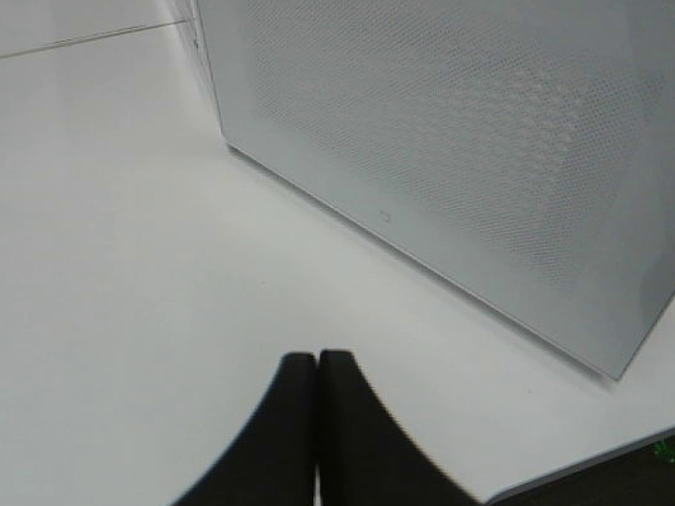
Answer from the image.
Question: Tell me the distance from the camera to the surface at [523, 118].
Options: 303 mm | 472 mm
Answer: 303 mm

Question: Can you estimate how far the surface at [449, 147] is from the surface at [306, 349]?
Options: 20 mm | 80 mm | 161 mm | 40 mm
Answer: 161 mm

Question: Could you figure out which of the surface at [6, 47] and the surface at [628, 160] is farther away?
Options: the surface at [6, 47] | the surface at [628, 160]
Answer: the surface at [6, 47]

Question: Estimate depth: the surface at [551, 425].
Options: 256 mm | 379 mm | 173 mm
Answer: 379 mm

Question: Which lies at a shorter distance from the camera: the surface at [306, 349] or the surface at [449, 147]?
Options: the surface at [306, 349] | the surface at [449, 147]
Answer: the surface at [449, 147]

